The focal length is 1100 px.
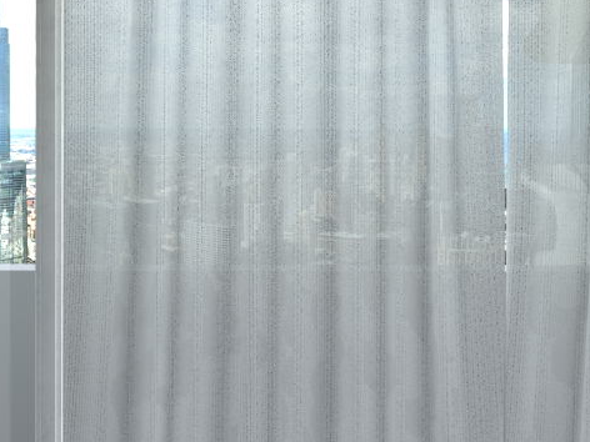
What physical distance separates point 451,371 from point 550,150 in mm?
620

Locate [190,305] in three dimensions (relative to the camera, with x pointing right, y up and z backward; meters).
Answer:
(-0.27, -0.21, -2.80)

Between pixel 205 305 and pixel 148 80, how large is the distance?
0.58m

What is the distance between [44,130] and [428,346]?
1126 millimetres

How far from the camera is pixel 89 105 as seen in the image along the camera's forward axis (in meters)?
2.72

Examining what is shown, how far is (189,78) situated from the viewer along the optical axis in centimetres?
274

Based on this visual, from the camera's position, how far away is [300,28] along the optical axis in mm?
2805

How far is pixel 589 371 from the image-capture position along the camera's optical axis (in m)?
2.88

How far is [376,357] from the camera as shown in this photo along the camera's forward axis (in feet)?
9.17

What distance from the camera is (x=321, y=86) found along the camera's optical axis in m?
2.73

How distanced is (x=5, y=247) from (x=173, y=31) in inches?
28.5

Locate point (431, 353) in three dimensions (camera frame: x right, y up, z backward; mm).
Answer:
(340, -331, -2778)

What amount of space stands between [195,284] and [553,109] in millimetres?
1018

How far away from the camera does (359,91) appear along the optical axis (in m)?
2.82

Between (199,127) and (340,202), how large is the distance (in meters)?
0.40

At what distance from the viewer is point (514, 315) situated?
9.24 ft

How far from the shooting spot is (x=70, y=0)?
2719 millimetres

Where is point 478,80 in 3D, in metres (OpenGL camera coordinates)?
(0.46, 0.35, -2.80)
